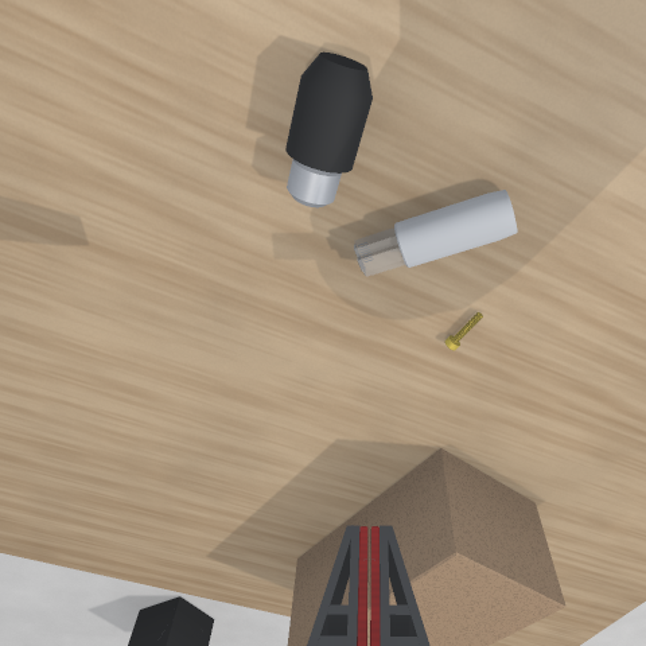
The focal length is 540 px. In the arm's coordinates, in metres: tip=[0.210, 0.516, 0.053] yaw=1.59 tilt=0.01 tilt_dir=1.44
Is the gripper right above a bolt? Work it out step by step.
Bolt: pixel (455, 339)
Where the gripper would land: (368, 278)
Gap right in the picture ~ 0.035 m
Gap up in the picture ~ -0.026 m
Picture right, in the arm's axes = (cos(yaw), sin(yaw)) = (cos(1.59), sin(1.59)) = (-0.019, 1.000)
Picture up, in the arm's axes = (-sin(yaw), cos(yaw)) = (-1.000, -0.019)
Move = gap right * picture right + gap up * picture up = 0.035 * (-0.019, 1.000) + (-0.026) * (-1.000, -0.019) = (0.025, 0.035) m
Target = tip + move = (0.210, 0.516) + (0.025, 0.035) = (0.235, 0.551) m
Length of the move = sqrt(0.025**2 + 0.035**2) = 0.043 m
Lined up (within 0.02 m)? 0.043 >= 0.02, so no
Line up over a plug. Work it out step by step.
Plug: pixel (438, 233)
Where the gripper would land: (368, 278)
Gap right in the picture ~ 0.022 m
Gap up in the picture ~ 0.026 m
Picture right, in the arm's axes = (cos(yaw), sin(yaw)) = (cos(1.59), sin(1.59)) = (-0.019, 1.000)
Picture up, in the arm's axes = (-sin(yaw), cos(yaw)) = (-1.000, -0.019)
Move = gap right * picture right + gap up * picture up = 0.022 * (-0.019, 1.000) + 0.026 * (-1.000, -0.019) = (-0.026, 0.022) m
Target = tip + move = (0.210, 0.516) + (-0.026, 0.022) = (0.184, 0.538) m
Length of the move = sqrt((-0.026)**2 + 0.022**2) = 0.034 m
Lined up already (within 0.02 m)? 0.034 >= 0.02, so no
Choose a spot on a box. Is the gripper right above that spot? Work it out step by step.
Box: pixel (448, 556)
Where the gripper would land: (368, 278)
Gap right in the picture ~ 0.031 m
Gap up in the picture ~ -0.095 m
Picture right, in the arm's axes = (cos(yaw), sin(yaw)) = (cos(1.59), sin(1.59)) = (-0.019, 1.000)
Picture up, in the arm's axes = (-sin(yaw), cos(yaw)) = (-1.000, -0.019)
Move = gap right * picture right + gap up * picture up = 0.031 * (-0.019, 1.000) + (-0.095) * (-1.000, -0.019) = (0.094, 0.033) m
Target = tip + move = (0.210, 0.516) + (0.094, 0.033) = (0.304, 0.549) m
Length of the move = sqrt(0.094**2 + 0.033**2) = 0.100 m
Lined up (within 0.02 m)? 0.100 >= 0.02, so no
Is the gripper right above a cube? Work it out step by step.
Cube: pixel (171, 625)
Where the gripper would land: (368, 278)
Gap right in the picture ~ -0.116 m
Gap up in the picture ~ -0.229 m
Picture right, in the arm's axes = (cos(yaw), sin(yaw)) = (cos(1.59), sin(1.59)) = (-0.019, 1.000)
Picture up, in the arm's axes = (-sin(yaw), cos(yaw)) = (-1.000, -0.019)
Move = gap right * picture right + gap up * picture up = -0.116 * (-0.019, 1.000) + (-0.229) * (-1.000, -0.019) = (0.231, -0.112) m
Target = tip + move = (0.210, 0.516) + (0.231, -0.112) = (0.441, 0.404) m
Length of the move = sqrt(0.231**2 + (-0.112)**2) = 0.257 m
Lined up (within 0.02 m)? 0.257 >= 0.02, so no
